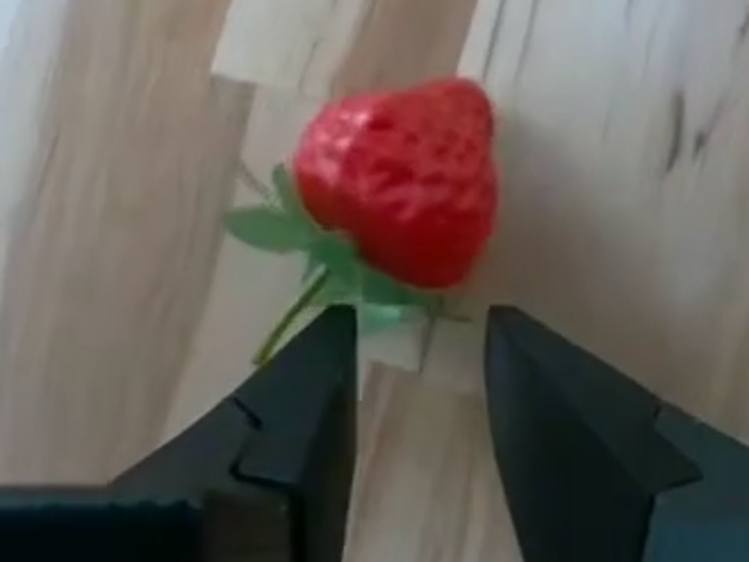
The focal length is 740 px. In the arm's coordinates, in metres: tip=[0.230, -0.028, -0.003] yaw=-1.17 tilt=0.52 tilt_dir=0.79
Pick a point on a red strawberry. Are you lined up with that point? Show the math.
Red strawberry: at (399, 180)
Spot straight below the gripper: (438, 345)
Error right in the picture ≈ -0.002 m
Error up in the picture ≈ 0.021 m
Picture right, in the arm's axes = (cos(yaw), sin(yaw)) = (cos(-1.17), sin(-1.17)) = (0.390, -0.921)
Picture up, in the arm's axes = (-sin(yaw), cos(yaw)) = (0.921, 0.390)
Move = error right · picture right + error up · picture up = -0.002 · (0.390, -0.921) + 0.021 · (0.921, 0.390) = (0.019, 0.010) m
New position = tip + move = (0.230, -0.028) + (0.019, 0.010) = (0.249, -0.018) m
Distance to move = √(0.019² + 0.010²) = 0.021 m
Lined up (within 0.02 m)? 0.021 ≥ 0.02, so no
